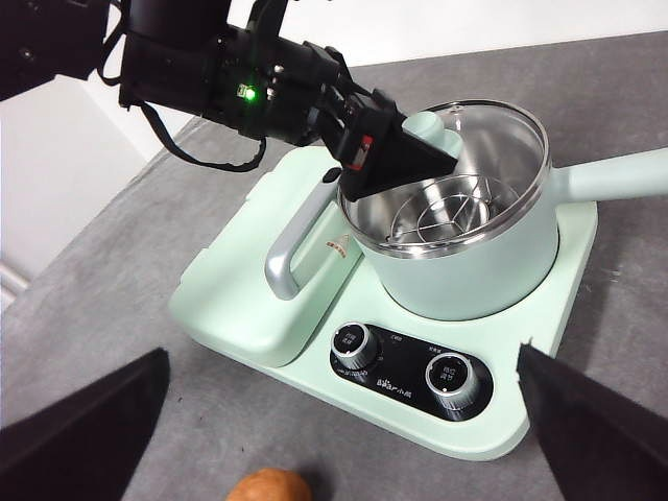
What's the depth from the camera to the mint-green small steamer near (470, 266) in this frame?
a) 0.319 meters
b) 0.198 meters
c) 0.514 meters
a
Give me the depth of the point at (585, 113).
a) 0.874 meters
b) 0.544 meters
b
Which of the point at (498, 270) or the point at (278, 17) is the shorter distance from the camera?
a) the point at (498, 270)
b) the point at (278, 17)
b
